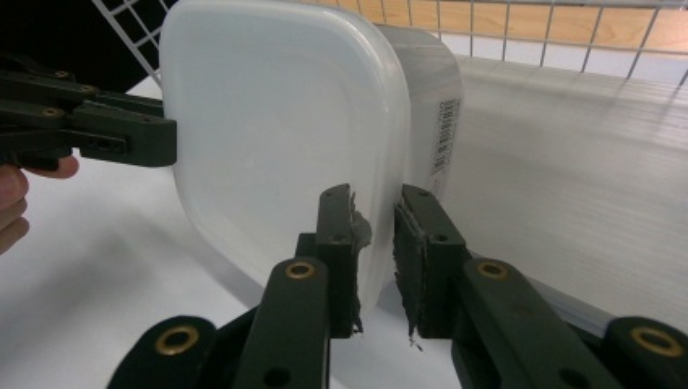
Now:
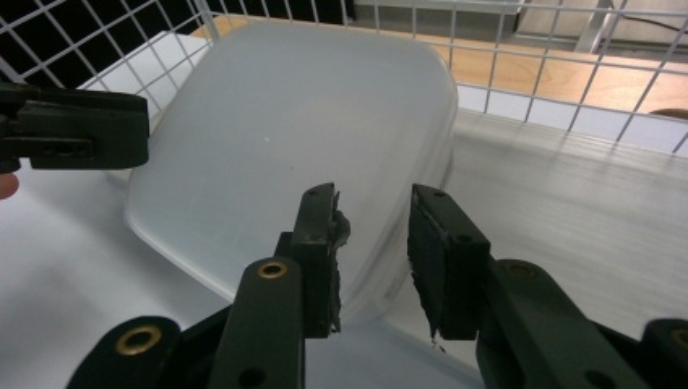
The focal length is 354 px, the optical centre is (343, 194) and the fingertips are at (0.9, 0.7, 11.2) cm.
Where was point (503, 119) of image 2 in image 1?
[559, 70]
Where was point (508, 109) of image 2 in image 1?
[565, 61]
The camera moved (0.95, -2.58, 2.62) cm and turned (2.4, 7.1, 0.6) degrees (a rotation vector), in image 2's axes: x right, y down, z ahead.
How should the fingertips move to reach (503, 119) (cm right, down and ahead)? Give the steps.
Same point in image 1: (559, 70)
Lens distortion: small
Without the rotation = (559, 70) rotated by (-2.4, -7.1, -0.6) degrees = (499, 92)
Disparity in y = 92 - 119 = -27 px
Pixels from centre = 92 - 194 = -102 px
Depth = (focal length * move down - pixels from centre * move ahead) / disparity = (354 * (-2.58) - (-102) * 2.62) / (-27) = (-913.32 - (-267.24)) / (-27) = -646.08 / (-27) = 23.9 cm
Right of the camera = (x - centre x) * depth / focal length = (503 - 343) * 23.9 / 354 = 10.8 cm
Down from the camera = (y - centre y) * depth / focal length = (119 - 194) * 23.9 / 354 = -5.1 cm
Offset = (right, down, depth) - fingertips = (10.8, -5.1, 23.9) - (0.9, 0.7, 11.2) = (9.9, -5.8, 12.7) cm
Is that point where the fingertips would close? no
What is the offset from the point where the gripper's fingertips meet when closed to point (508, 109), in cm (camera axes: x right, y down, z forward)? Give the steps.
Same point in image 1: (565, 61)
Lens distortion: small, but the parallax is too slight for a reliable depth
Depth by eye: about 25.3 cm
Right of the camera = (x - centre x) * depth / focal length = (508 - 343) * 25.3 / 354 = 11.8 cm
Down from the camera = (y - centre y) * depth / focal length = (109 - 194) * 25.3 / 354 = -6.1 cm
Offset = (right, down, depth) - fingertips = (11.8, -6.1, 25.3) - (0.9, 0.7, 11.2) = (10.9, -6.8, 14.1) cm
Is that point where the fingertips would close? no
